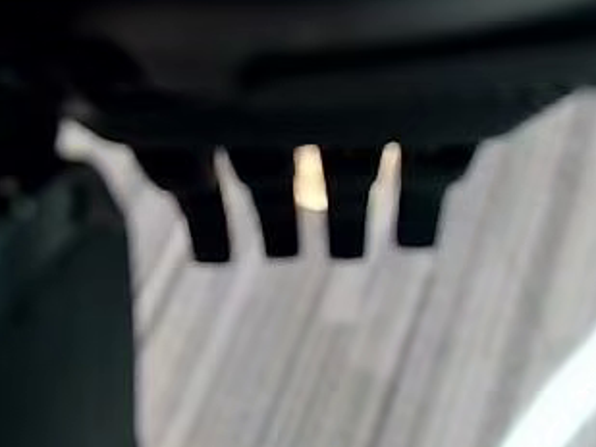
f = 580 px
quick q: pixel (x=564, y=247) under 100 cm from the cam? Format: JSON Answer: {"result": true}
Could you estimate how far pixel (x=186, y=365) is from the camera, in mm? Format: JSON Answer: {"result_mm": 699}
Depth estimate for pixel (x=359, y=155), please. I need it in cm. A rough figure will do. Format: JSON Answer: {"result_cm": 11}
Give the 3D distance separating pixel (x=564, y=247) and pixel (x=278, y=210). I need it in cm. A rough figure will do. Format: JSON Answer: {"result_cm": 59}
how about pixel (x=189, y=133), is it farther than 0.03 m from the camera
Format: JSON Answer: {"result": true}
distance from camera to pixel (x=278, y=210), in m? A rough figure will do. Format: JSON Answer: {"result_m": 0.14}
